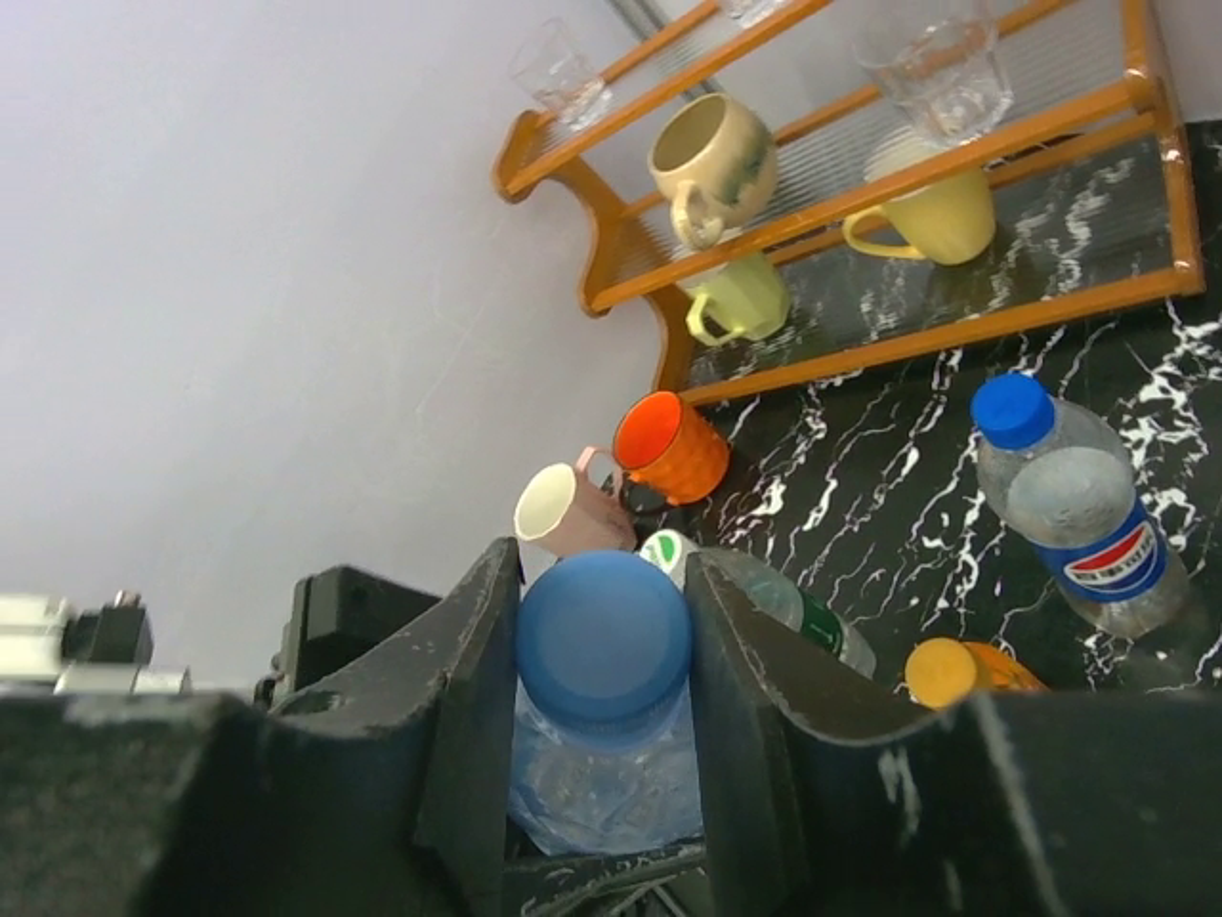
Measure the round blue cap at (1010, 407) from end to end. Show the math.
Physical span ≈ 3.3 cm
Opposite edges: (991, 378), (1034, 442)
Span in pixels = √((1034 − 991)² + (442 − 378)²) = 77 px
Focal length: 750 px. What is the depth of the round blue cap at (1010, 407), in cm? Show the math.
Depth = focal length × physical span / span in pixels = 750 × 3.3 / 77 = 32.1 cm
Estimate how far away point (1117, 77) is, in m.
0.478
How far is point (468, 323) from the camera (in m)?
0.802
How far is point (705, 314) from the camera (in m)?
0.735
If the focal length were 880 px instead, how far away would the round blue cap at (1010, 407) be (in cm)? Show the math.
Depth = focal length × physical span / span in pixels = 880 × 3.3 / 77 = 37.7 cm
